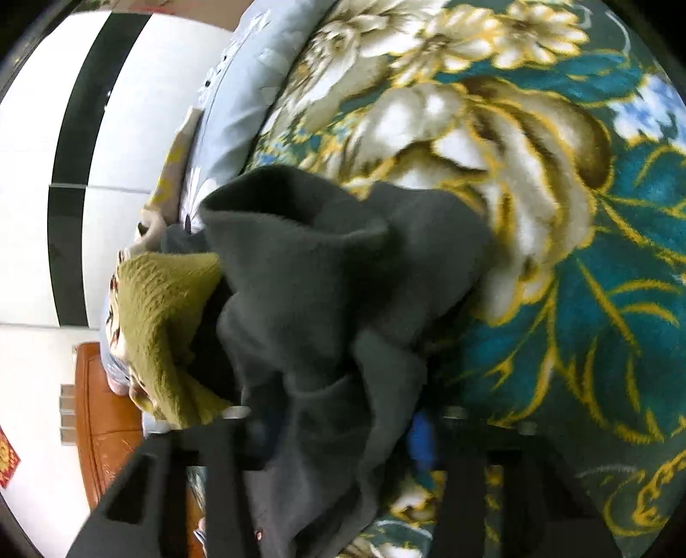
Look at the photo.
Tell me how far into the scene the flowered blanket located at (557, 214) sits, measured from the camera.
2.9 in
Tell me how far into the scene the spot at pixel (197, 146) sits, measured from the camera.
12.7 in
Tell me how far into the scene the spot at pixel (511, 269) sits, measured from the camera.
3.6 in
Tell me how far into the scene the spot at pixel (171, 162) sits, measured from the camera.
13.2 in
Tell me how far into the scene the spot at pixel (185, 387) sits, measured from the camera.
9.4 in
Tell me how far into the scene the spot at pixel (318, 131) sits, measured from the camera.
7.5 in
